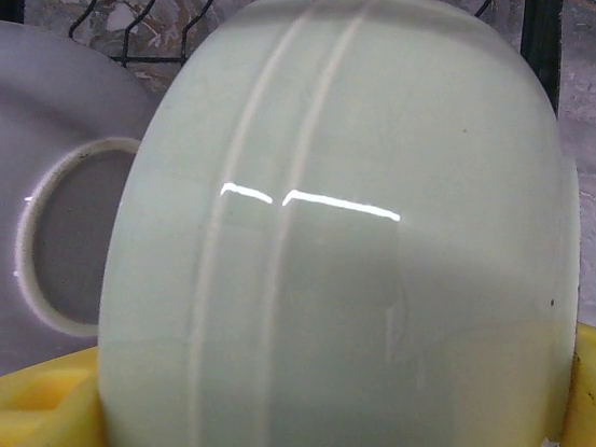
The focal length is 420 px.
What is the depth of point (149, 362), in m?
0.064
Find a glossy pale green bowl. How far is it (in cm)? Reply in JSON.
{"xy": [343, 259], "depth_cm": 6.0}
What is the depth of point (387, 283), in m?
0.060
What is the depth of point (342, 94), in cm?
6.7
